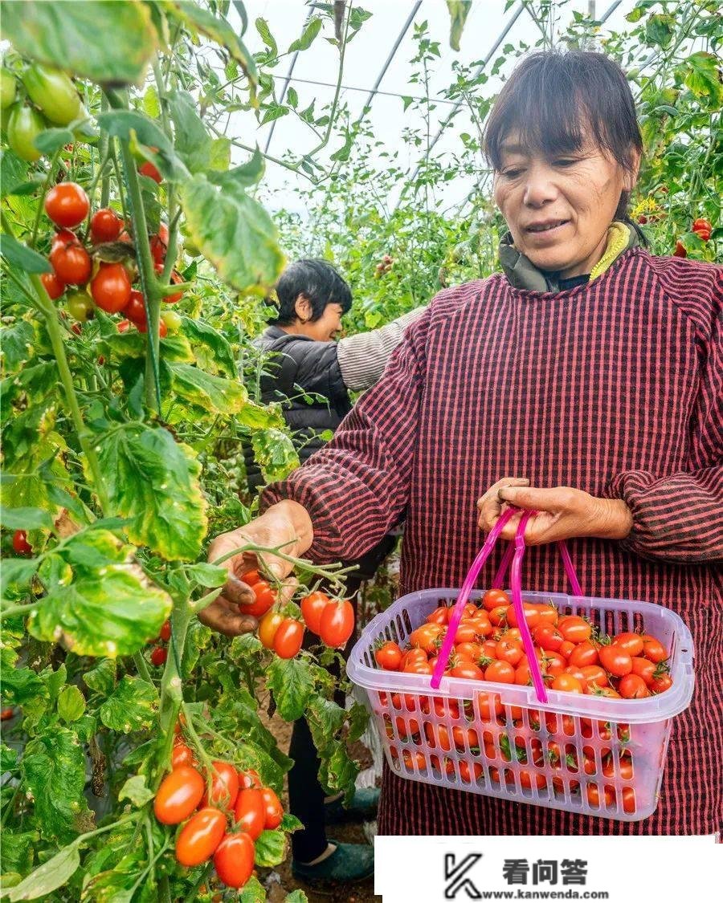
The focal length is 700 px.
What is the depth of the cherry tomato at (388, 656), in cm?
98.1
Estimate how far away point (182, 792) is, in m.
0.629
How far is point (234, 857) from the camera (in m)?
0.644
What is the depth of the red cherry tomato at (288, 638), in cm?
83.6
